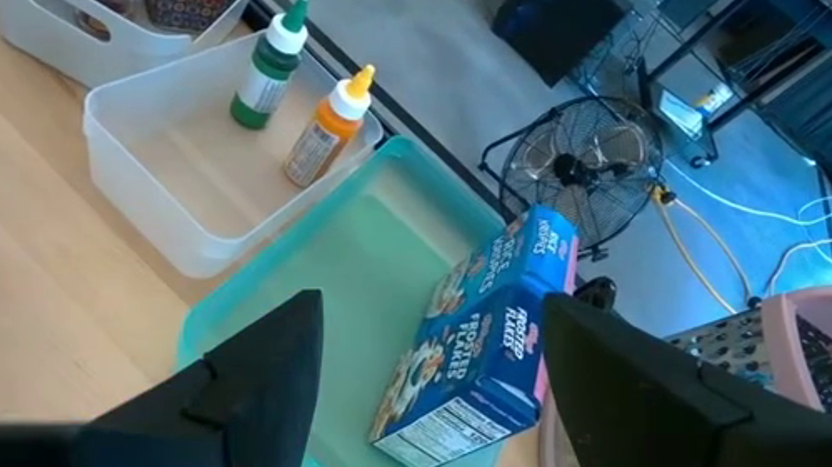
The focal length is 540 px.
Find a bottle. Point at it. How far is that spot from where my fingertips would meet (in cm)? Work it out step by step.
Where the fingertips would meet: at (440, 315), depth ≈ 10.9 cm
Bottle: at (277, 54), depth ≈ 39.9 cm
Forward = object depth - fingertip depth = 39.9 - 10.9 = 29.0 cm
Right of the fingertips ≈ -9.2 cm
Down from the fingertips ≈ -14.3 cm
Total distance = sqrt(forward^2 + right^2 + down^2) = sqrt(29.0^2 + (-9.2)^2 + (-14.3)^2) = 33.6 cm
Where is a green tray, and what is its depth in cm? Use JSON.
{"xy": [369, 251], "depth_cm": 44.6}
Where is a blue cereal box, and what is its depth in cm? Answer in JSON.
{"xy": [462, 401], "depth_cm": 28.5}
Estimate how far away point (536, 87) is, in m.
2.663
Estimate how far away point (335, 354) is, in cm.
38.0
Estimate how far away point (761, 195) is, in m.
3.390
